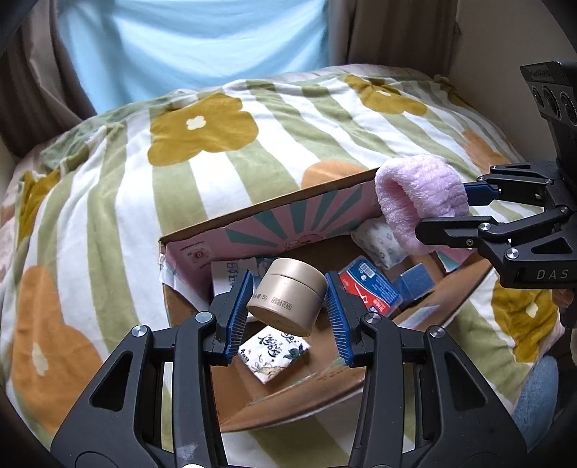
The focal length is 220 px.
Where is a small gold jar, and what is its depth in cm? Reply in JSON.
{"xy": [287, 295], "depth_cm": 9.1}
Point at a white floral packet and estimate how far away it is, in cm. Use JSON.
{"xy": [274, 353], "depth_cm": 18.7}
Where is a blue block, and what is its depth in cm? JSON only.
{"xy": [417, 283], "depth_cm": 21.2}
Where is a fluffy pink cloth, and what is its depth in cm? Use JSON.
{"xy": [418, 194], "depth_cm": 12.3}
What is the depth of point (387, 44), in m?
0.706
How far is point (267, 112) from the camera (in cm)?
46.4
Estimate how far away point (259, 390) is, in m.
0.177
